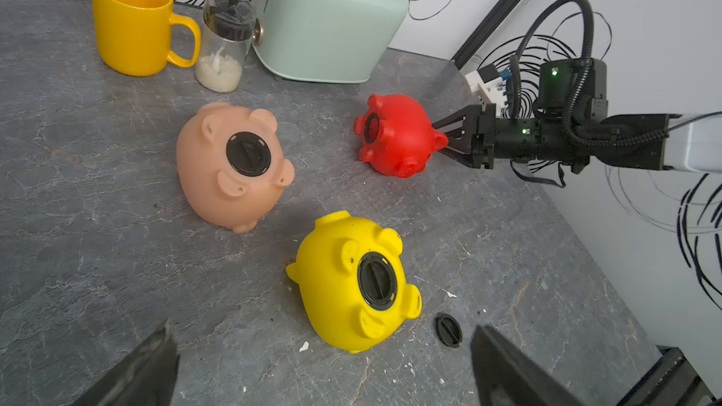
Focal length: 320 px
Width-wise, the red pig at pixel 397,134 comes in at 12 cm.
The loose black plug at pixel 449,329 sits 39 cm from the camera.
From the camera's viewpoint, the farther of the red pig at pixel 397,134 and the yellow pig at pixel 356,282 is the red pig.
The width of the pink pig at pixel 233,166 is 11 cm.
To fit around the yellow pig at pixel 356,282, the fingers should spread 10 cm.
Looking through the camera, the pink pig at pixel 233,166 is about 29 cm away.
